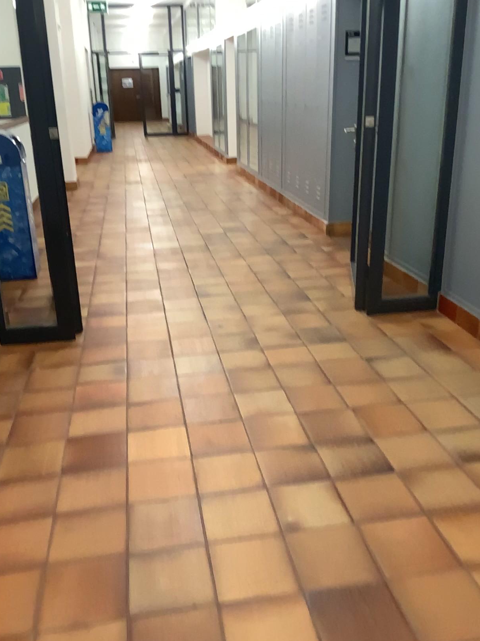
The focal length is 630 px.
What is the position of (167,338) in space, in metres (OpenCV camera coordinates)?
(-0.43, 0.10, 3.71)

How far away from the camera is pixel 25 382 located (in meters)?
3.17

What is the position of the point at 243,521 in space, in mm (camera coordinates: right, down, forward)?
(14, 679, 2136)

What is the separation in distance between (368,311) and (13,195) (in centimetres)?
255

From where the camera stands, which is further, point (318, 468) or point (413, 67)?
point (413, 67)

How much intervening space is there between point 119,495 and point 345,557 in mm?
831

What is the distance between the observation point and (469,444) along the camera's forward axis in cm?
255

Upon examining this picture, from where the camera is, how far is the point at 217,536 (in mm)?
2067

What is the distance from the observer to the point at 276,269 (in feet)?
16.3

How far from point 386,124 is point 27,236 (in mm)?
2644

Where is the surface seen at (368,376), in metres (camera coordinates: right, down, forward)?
(0.65, 0.28, 3.18)

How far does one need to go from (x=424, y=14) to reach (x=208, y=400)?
100 inches

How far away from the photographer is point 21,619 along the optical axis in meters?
1.75

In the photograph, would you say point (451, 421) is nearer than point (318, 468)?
No

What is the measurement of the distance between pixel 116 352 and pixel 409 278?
6.73ft

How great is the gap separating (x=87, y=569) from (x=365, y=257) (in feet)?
8.22

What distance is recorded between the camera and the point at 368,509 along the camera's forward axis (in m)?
2.18

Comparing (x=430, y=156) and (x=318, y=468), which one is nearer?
(x=318, y=468)

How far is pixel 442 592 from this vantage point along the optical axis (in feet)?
5.97

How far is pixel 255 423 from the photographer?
9.02 feet

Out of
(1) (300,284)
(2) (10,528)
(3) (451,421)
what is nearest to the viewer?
(2) (10,528)

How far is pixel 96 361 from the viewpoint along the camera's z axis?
340cm

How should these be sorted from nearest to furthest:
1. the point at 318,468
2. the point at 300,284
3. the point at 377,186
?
the point at 318,468, the point at 377,186, the point at 300,284
